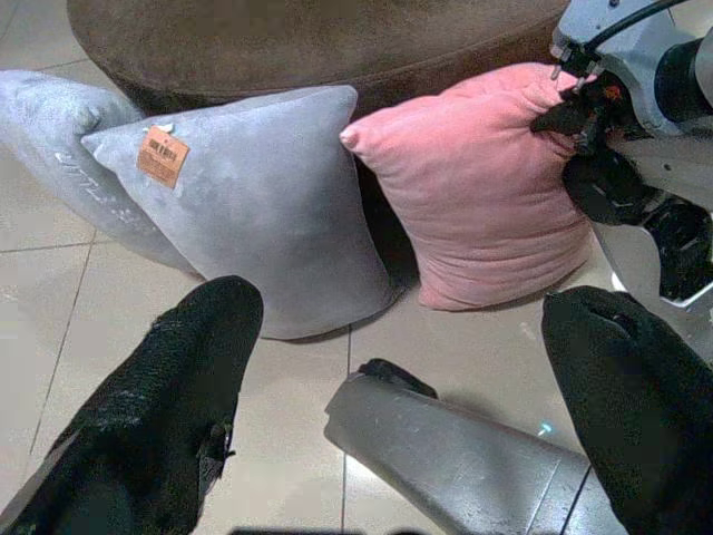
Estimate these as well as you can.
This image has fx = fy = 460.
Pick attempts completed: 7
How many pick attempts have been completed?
7 pick attempts
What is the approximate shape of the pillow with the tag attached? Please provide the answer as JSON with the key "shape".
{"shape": "square"}
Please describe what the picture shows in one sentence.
The picture shows several pillows resting on a tiled floor against a brown upholstered piece of furniture, with dark gripper fingers in the foreground and parts of robotic equipment nearby.
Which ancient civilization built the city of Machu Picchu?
The Inca civilization built Machu Picchu.
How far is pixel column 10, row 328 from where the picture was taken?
About 89.8cm.
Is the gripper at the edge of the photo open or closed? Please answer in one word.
Open
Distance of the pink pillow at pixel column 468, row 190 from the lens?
About 44.5cm.
